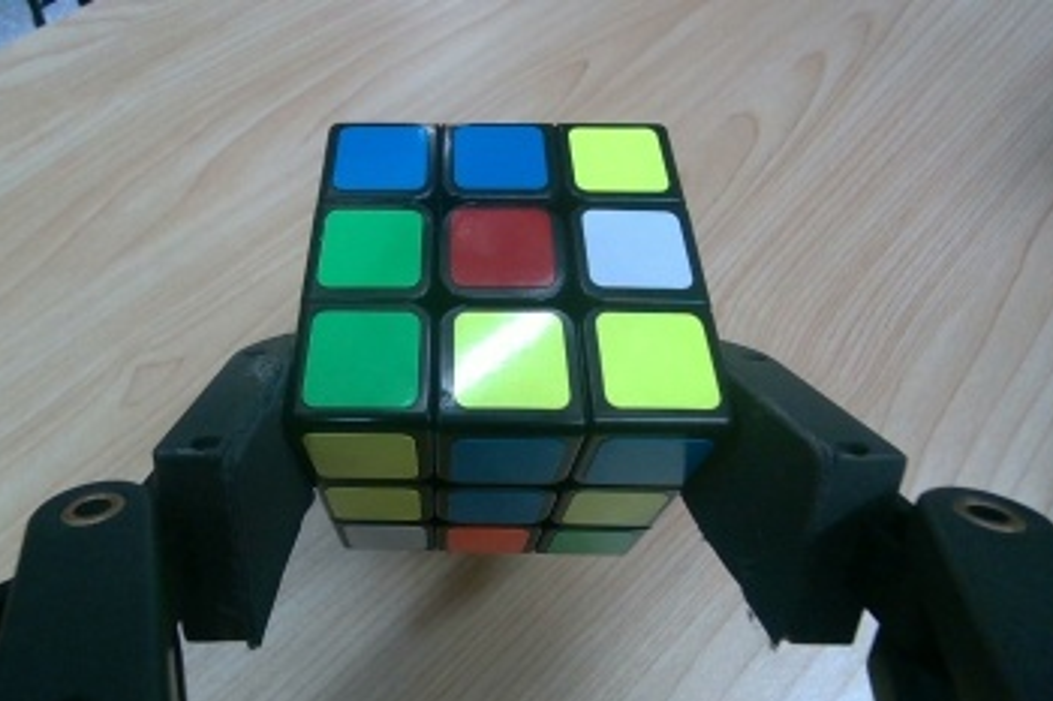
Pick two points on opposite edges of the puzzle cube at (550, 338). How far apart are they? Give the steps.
Real span ≈ 5.6 cm
Edge pixels: (299, 338), (714, 338)
Span in the image = 714 - 299 = 415 px
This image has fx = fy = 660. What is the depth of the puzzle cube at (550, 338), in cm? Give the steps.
Depth = focal length × real span / span in the image = 660 × 5.6 / 415 = 8.9 cm
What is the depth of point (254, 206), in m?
0.227
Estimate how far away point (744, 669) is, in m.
0.148
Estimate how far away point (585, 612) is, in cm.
15.6
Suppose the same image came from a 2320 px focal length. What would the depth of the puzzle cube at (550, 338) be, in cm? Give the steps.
Depth = focal length × real span / span in the image = 2320 × 5.6 / 415 = 31.3 cm
